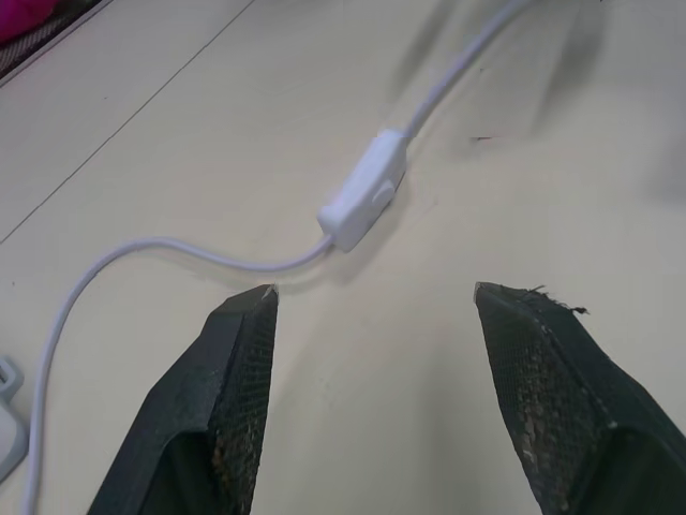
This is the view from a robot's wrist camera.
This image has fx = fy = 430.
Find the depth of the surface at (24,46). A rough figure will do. 375 millimetres
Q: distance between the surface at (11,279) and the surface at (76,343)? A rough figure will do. 72 millimetres
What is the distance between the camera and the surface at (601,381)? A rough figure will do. 63 millimetres
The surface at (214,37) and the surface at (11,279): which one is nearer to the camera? the surface at (11,279)
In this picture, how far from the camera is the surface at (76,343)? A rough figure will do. 206 millimetres
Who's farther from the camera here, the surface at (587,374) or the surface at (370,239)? the surface at (370,239)
